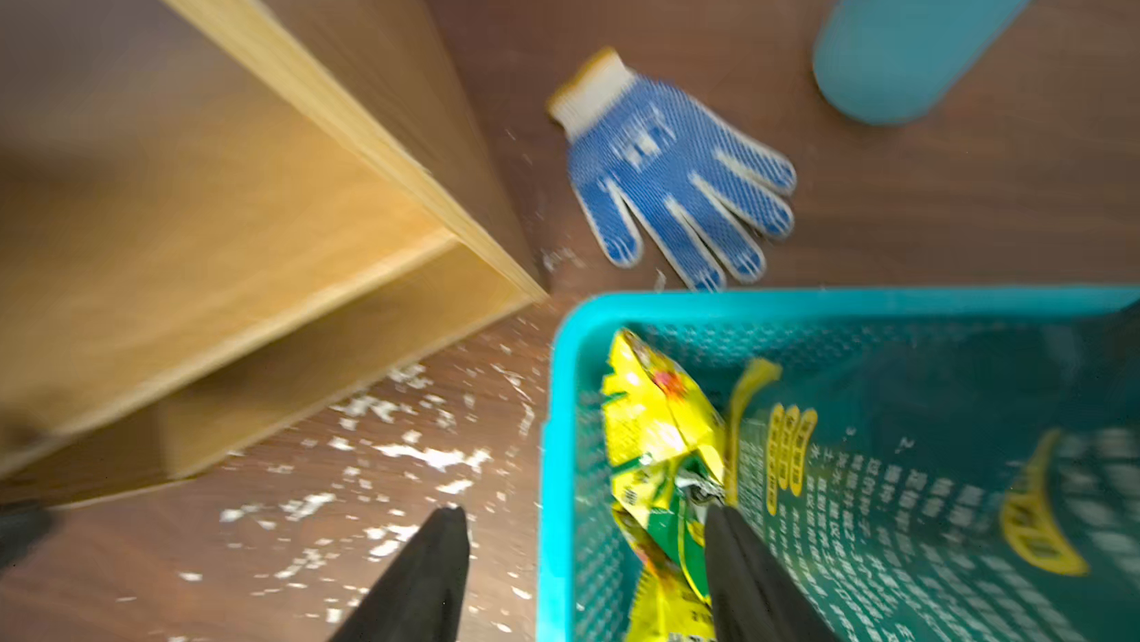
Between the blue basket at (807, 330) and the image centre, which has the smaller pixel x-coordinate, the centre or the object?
the centre
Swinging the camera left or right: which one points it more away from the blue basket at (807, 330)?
left
